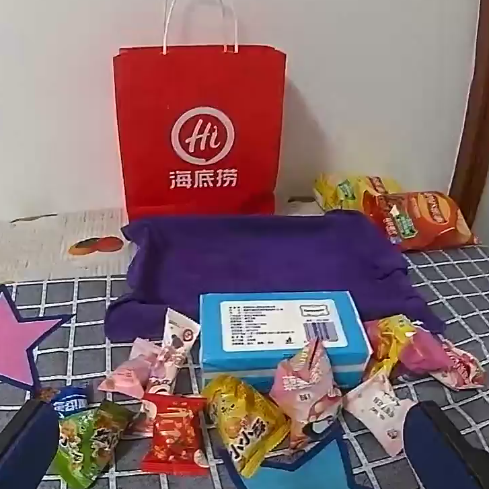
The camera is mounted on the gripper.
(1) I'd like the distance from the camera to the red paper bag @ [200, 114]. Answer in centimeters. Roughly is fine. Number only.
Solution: 51
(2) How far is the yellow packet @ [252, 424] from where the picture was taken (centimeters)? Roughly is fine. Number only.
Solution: 33
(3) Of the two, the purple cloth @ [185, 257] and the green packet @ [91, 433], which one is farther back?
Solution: purple cloth
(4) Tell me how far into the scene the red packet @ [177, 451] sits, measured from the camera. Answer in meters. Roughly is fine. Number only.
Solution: 0.32
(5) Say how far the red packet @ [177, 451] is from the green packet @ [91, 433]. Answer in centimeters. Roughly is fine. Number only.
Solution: 7
